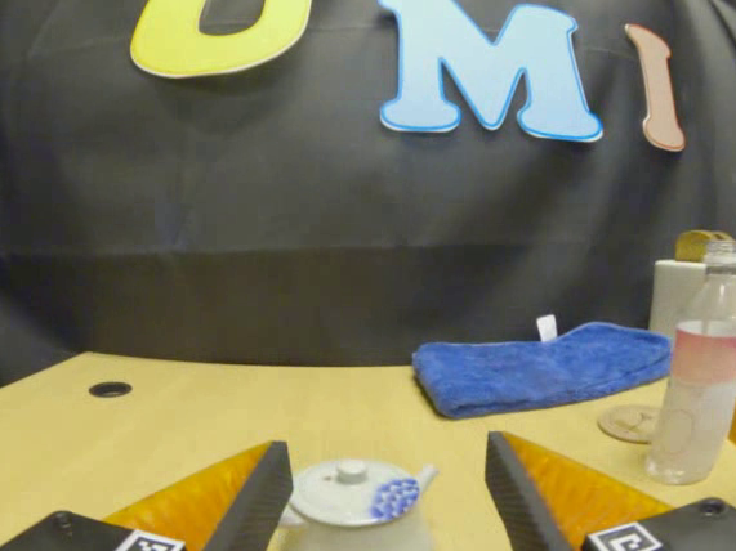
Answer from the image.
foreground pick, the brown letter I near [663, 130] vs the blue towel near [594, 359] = blue towel
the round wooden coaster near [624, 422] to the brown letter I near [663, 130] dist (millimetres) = 663
